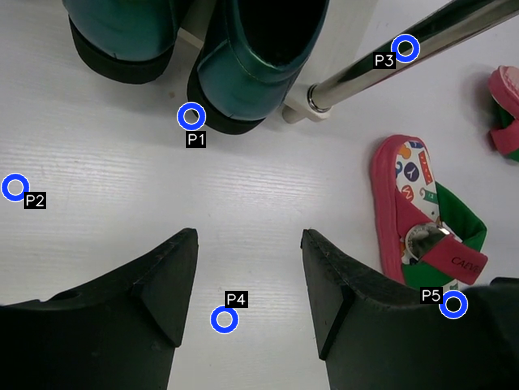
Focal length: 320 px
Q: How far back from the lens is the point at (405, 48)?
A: approx. 8 in
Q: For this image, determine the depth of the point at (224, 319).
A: approx. 14 in
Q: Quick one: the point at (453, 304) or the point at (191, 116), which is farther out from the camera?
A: the point at (191, 116)
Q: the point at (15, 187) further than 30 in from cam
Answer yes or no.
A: no
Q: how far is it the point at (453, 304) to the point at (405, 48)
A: approx. 9 in
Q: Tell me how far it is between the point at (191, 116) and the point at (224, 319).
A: approx. 9 in
